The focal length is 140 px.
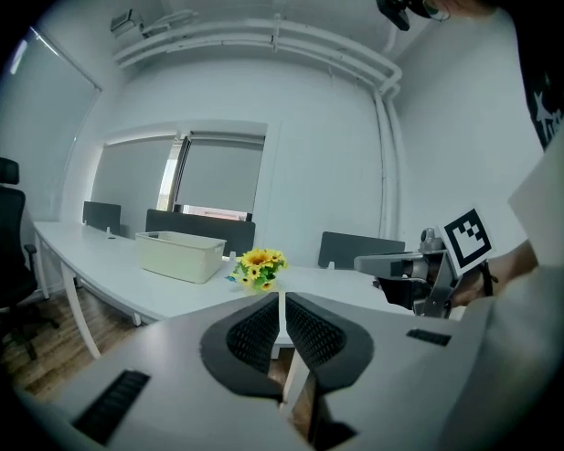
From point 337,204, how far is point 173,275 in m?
1.066

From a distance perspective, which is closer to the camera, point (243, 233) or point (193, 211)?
point (243, 233)

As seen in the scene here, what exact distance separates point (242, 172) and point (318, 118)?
0.790m

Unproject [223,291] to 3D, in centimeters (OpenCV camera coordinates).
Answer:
(-20.2, 22.9, 43.0)

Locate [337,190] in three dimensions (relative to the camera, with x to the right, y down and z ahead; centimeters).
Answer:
(42.4, -26.5, 99.4)

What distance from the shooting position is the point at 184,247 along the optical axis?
0.416m

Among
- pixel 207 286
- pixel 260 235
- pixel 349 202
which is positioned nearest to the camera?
pixel 207 286

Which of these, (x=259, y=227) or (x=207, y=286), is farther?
(x=259, y=227)

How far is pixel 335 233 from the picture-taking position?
86.3 centimetres

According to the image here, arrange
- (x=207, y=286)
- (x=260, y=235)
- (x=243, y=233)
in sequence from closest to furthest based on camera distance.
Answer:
1. (x=207, y=286)
2. (x=243, y=233)
3. (x=260, y=235)

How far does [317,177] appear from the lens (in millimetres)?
970

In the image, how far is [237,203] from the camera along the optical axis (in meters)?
1.070

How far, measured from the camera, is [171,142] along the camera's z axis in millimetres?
925

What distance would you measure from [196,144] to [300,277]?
1345 millimetres

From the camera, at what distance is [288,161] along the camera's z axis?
0.935 meters

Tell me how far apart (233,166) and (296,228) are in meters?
0.724

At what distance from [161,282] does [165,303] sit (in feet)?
0.452

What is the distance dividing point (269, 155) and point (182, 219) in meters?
0.720

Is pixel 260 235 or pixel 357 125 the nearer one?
pixel 260 235

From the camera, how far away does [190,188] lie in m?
1.011

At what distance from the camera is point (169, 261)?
1.364 ft

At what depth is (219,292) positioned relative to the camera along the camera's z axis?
421 mm

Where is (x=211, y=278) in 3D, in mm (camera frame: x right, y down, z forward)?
(-287, 217, 506)
